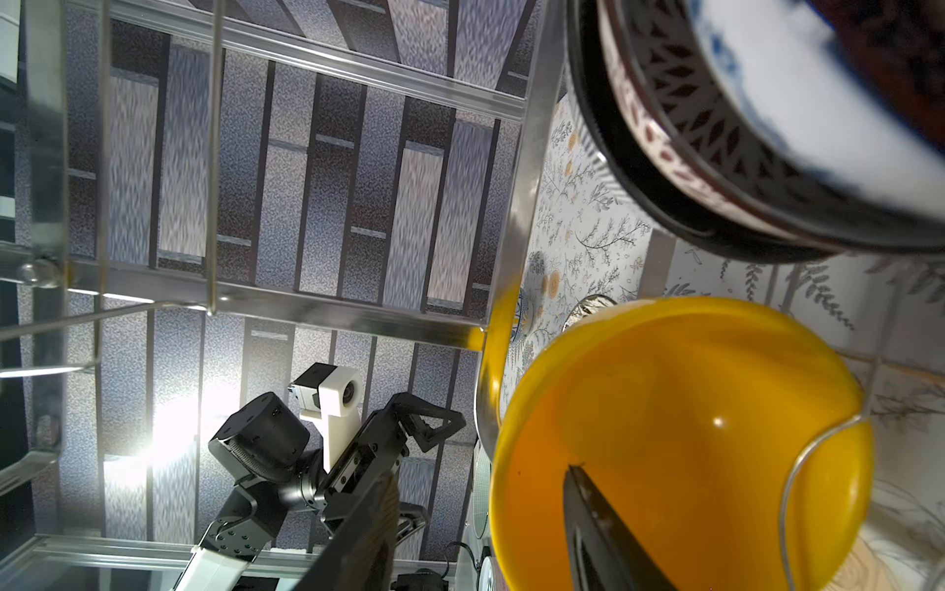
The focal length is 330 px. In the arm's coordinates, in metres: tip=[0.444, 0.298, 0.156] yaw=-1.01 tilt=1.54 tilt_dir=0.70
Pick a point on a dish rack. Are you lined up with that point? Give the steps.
Dish rack: at (152, 286)
Going straight down, the gripper lands at: (752, 525)
Gap right in the image ≈ -0.016 m
Gap up in the image ≈ 0.070 m
Image right, in the arm's axes = (cos(yaw), sin(yaw)) = (cos(-1.01), sin(-1.01)) = (0.532, -0.847)
Image up, in the arm's axes = (-sin(yaw), cos(yaw)) = (0.847, 0.532)
Move = gap right · image right + gap up · image up = -0.016 · (0.532, -0.847) + 0.070 · (0.847, 0.532) = (0.051, 0.051) m
Goal = tip + move = (0.444, 0.298) + (0.051, 0.051) = (0.495, 0.349) m
Distance to move = √(0.051² + 0.051²) = 0.072 m
Lined up (within 0.02 m)? 0.072 ≥ 0.02, so no
